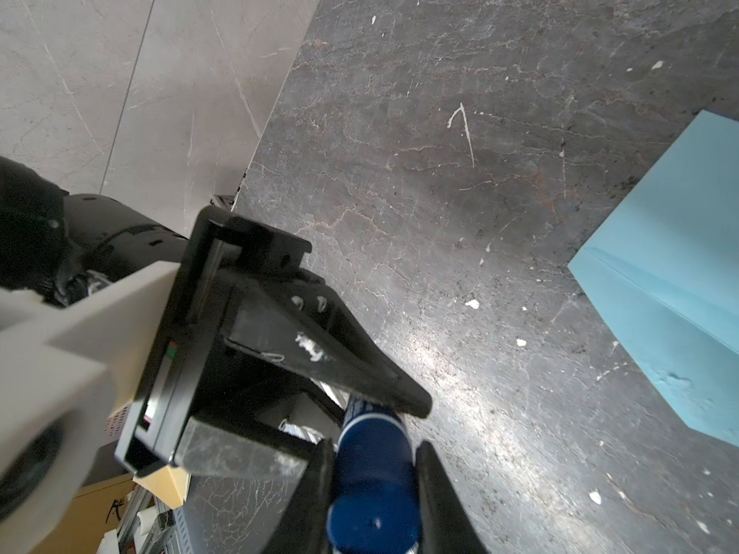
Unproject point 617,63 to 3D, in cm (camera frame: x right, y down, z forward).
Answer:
(19.5, -15.7, 23.9)

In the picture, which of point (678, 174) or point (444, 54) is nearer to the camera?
point (678, 174)

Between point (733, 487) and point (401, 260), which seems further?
point (401, 260)

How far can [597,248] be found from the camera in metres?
0.232

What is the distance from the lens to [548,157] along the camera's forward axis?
26.4 cm

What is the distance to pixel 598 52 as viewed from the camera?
0.248 meters

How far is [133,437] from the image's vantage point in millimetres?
120

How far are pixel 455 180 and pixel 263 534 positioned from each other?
20.54 inches

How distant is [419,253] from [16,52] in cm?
58.0

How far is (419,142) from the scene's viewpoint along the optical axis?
1.150 ft

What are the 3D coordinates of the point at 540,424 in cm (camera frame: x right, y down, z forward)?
(14.0, 11.3, 24.9)

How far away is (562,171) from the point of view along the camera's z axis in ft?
0.840

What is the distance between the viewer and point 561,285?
249 mm

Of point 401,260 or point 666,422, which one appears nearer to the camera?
point 666,422

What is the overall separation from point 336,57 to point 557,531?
0.572 metres

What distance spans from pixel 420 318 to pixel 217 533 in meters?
0.517

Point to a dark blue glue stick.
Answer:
(375, 479)

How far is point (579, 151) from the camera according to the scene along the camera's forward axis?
0.250 meters
